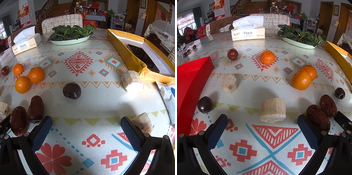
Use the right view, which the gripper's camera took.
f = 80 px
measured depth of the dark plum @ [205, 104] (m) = 0.102
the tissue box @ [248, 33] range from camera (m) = 0.280
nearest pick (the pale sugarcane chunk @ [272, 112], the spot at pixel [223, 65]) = pale sugarcane chunk @ [272, 112]
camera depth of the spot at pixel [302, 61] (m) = 0.211
